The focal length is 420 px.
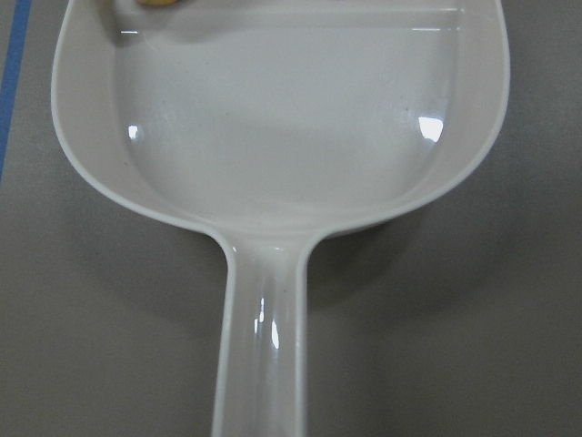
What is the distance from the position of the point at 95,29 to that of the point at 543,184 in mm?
268

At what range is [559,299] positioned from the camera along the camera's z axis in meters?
0.218

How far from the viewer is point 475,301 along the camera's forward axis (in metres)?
0.219

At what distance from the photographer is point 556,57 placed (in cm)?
24.8

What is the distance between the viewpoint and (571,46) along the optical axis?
0.249m

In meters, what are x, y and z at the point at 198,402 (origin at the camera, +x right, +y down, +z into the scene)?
(-0.047, 0.091, 0.213)

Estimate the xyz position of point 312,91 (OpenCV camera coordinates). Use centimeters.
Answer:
(1.2, -7.5, 24.7)

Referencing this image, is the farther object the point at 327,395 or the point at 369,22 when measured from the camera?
the point at 369,22

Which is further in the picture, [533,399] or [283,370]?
[533,399]

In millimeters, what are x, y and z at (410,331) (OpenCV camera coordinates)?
(61, 57, 217)

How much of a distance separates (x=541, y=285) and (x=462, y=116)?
0.319 ft

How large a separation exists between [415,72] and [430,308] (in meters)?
0.135

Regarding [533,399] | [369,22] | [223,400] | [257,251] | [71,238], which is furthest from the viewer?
[369,22]

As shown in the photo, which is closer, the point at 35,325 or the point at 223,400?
the point at 223,400

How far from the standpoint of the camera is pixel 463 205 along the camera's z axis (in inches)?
9.08

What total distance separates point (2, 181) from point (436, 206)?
9.68 inches

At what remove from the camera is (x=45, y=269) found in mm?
230

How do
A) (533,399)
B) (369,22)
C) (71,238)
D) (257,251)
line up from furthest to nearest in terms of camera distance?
(369,22), (71,238), (533,399), (257,251)

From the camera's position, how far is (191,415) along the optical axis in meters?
0.212

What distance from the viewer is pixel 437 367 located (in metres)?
0.213

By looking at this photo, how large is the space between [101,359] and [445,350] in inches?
6.96

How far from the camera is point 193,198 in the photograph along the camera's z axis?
23.5cm
